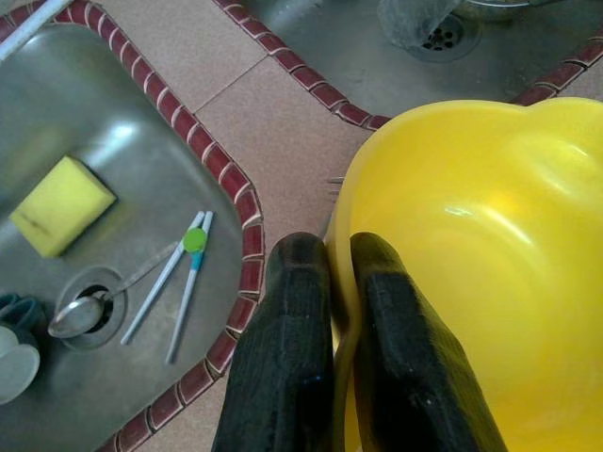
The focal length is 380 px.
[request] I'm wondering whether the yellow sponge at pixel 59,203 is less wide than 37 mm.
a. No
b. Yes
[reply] a
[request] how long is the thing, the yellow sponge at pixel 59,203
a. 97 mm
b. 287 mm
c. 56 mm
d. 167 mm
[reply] a
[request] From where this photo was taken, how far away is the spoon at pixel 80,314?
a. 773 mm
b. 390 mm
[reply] b
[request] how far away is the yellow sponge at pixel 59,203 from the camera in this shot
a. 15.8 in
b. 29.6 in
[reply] a
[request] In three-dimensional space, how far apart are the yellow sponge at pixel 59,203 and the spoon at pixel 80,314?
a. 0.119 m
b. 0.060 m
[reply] a
